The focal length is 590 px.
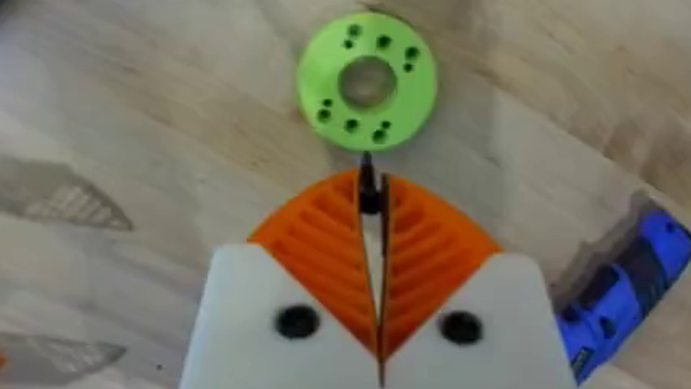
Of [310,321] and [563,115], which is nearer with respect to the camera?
[310,321]

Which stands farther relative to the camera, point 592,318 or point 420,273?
point 592,318

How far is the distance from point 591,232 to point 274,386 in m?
0.37

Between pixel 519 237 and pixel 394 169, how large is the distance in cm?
10.9

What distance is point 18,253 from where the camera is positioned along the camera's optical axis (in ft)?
1.41

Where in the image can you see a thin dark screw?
[367, 188]

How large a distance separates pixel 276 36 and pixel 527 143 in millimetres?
186

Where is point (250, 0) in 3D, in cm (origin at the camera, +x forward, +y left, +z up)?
(36.9, 5.9, 12.1)

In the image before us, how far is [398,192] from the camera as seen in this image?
0.583 feet

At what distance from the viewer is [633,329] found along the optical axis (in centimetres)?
42.8

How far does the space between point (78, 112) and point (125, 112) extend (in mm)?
30

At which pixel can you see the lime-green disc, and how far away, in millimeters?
(367, 80), 387 millimeters

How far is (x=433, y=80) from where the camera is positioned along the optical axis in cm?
37.0

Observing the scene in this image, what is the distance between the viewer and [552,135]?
407mm

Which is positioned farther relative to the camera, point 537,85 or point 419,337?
point 537,85

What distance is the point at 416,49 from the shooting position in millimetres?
364

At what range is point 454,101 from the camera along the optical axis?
396mm

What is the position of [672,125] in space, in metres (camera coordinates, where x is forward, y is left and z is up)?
(0.406, -0.230, 0.049)

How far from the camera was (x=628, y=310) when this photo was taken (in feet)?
1.37
